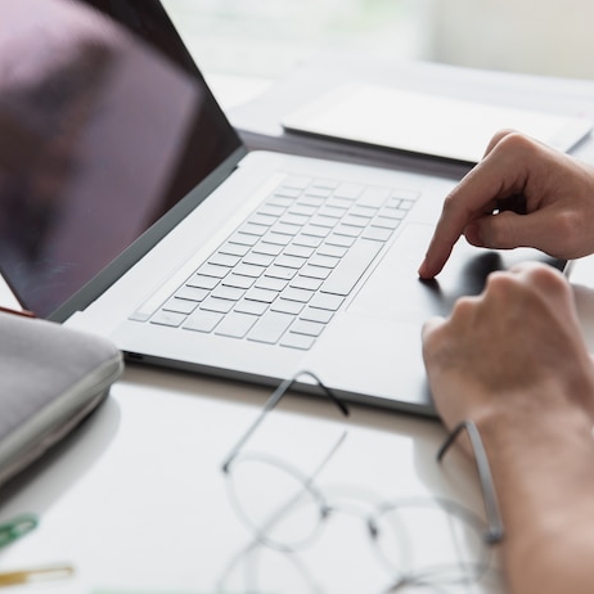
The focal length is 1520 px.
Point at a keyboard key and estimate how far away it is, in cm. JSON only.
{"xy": [351, 268], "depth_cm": 99.1}
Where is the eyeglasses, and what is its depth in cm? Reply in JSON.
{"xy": [385, 523], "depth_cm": 77.5}
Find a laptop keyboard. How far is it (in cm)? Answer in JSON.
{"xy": [288, 264], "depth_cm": 99.2}
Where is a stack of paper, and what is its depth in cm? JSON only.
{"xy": [436, 104], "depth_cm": 126.8}
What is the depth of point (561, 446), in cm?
78.7
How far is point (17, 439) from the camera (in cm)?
78.5
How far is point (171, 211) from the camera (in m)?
1.055
